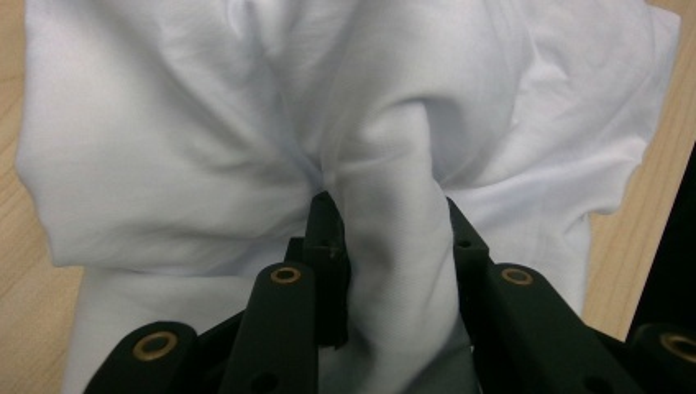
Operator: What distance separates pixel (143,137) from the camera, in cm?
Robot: 9.8
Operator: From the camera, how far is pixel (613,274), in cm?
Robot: 14.4
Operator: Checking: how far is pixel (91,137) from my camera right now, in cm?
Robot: 9.5
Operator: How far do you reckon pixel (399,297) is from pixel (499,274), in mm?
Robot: 21
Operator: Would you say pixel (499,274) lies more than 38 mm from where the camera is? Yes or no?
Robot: Yes.
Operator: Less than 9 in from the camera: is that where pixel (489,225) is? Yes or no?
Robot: Yes.
